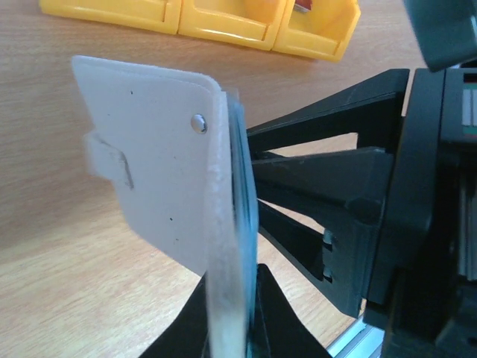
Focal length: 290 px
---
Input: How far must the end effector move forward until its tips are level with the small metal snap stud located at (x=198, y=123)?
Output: 17 millimetres
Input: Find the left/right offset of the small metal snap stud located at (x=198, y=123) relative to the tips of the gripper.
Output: left 13 millimetres
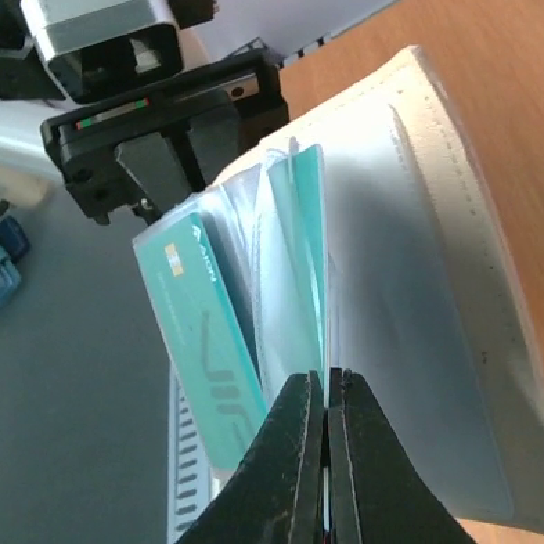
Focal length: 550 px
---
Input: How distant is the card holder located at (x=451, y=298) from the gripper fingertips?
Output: 38 millimetres
